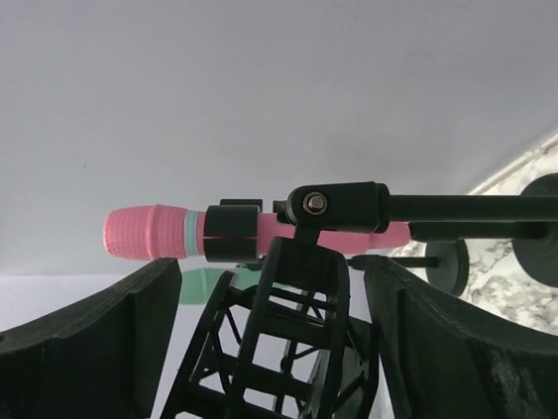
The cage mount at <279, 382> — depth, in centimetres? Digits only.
11.8
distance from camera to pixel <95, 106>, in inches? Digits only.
13.8
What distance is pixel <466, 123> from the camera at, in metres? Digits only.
0.374
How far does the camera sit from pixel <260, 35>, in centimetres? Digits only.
27.2
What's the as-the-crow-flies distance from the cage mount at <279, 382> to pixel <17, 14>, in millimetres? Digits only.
283
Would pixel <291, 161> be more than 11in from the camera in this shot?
yes
